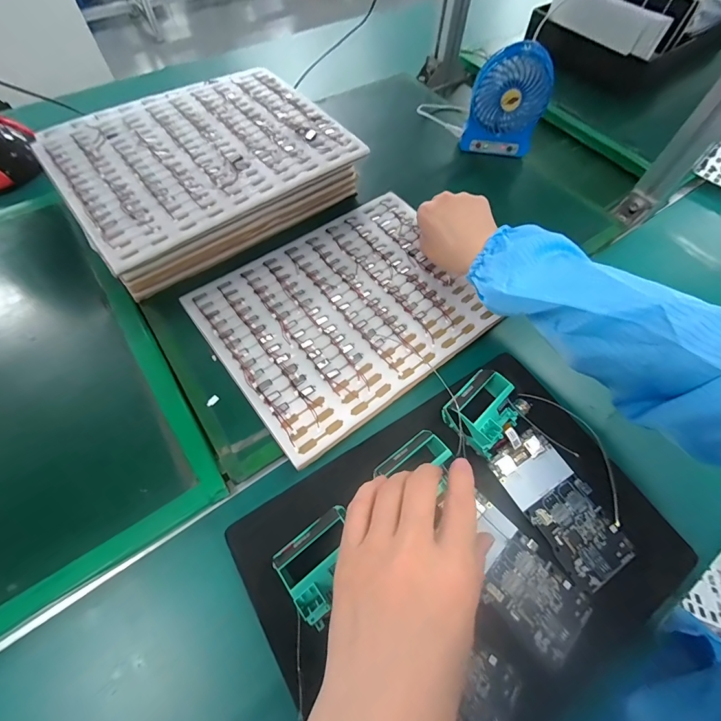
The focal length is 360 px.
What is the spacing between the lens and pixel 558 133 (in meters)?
0.621

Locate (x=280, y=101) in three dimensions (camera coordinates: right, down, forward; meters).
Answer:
(-0.103, -0.333, 0.466)

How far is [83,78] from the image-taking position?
35.57 inches

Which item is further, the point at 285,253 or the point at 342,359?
the point at 285,253

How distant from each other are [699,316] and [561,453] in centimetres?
16.3

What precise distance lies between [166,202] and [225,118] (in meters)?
0.157

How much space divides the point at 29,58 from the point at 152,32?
4.856 feet

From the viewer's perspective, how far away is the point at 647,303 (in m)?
0.258

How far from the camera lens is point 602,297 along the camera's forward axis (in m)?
0.275

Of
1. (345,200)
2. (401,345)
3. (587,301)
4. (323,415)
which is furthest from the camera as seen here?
(345,200)

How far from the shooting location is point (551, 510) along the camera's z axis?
329mm

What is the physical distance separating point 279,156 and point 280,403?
285mm

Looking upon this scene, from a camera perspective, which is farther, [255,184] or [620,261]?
[620,261]

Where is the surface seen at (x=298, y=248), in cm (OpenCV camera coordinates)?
(-7.7, -14.0, 45.2)

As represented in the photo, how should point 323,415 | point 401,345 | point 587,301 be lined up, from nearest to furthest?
point 587,301 → point 323,415 → point 401,345

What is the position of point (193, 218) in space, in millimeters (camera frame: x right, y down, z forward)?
(-171, -145, 370)

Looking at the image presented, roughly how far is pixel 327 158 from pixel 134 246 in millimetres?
231

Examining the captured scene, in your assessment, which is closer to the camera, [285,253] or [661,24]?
[285,253]

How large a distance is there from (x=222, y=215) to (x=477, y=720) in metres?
0.482

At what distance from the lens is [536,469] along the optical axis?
347 millimetres

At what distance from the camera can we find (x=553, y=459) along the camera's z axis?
0.350 meters

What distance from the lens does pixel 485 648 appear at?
11.01 inches

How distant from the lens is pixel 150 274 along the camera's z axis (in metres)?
0.401
